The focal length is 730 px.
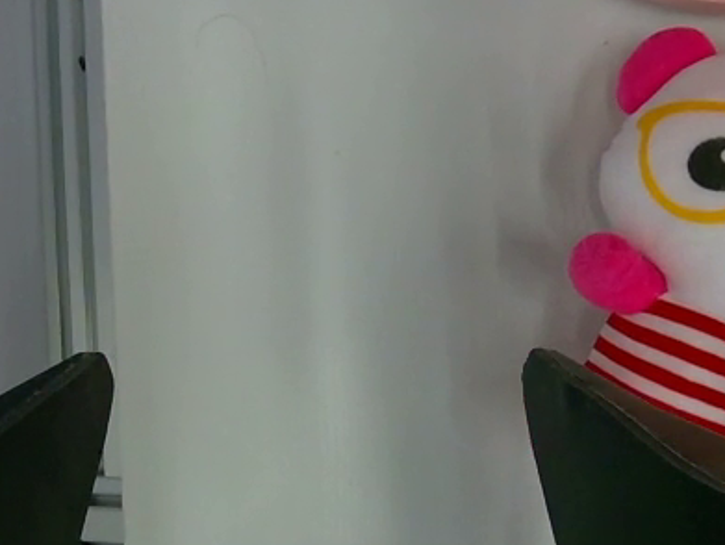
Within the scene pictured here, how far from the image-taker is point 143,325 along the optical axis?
399 mm

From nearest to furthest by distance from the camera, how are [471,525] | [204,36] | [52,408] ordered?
1. [52,408]
2. [471,525]
3. [204,36]

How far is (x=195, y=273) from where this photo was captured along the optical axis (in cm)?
39.2

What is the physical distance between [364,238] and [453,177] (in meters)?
0.054

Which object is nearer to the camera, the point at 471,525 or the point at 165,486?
the point at 471,525

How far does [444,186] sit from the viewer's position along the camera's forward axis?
0.363 meters

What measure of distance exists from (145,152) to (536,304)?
0.225 m

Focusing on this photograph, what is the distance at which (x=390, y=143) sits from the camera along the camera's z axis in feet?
1.210

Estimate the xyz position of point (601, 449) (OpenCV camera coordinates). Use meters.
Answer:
(0.036, 0.026, 0.111)

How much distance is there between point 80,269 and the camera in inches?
16.83

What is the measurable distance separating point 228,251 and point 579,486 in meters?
0.293

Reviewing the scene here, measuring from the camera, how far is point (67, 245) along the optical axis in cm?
43.2

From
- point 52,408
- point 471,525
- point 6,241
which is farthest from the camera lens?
point 6,241

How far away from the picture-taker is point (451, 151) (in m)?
0.362

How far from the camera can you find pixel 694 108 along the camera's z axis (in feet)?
0.909

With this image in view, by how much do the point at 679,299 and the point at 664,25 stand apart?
139 millimetres

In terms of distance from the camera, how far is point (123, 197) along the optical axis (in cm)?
40.2

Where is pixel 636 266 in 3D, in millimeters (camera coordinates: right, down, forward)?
(105, -2, 285)

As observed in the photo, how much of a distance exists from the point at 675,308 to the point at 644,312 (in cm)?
1.2

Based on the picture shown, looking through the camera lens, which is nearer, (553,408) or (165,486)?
(553,408)

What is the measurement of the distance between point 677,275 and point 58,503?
0.234 m

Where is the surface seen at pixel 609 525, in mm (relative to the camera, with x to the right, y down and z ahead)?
(36, 37, 108)
